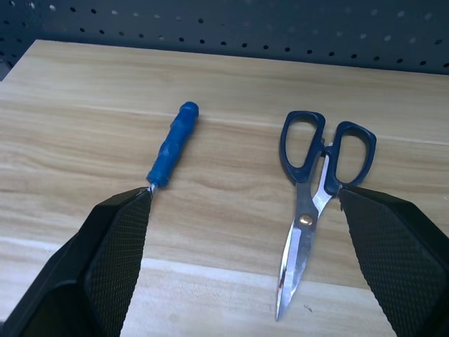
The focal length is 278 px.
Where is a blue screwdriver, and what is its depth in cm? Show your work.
Position in the image: (173, 144)
Edge pixels: (165, 140), (183, 149)
Size in the image = sqrt((183 - 165)**2 + (149 - 140)**2) = 20 px
True size ~ 1.9 cm
Distance from the camera = focal length * true size / size in the image = 278 * 1.9 / 20 = 26.4 cm
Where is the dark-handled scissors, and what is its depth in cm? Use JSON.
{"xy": [306, 203], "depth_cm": 23.3}
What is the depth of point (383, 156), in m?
0.27
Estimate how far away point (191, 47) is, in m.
0.35
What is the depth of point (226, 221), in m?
0.24
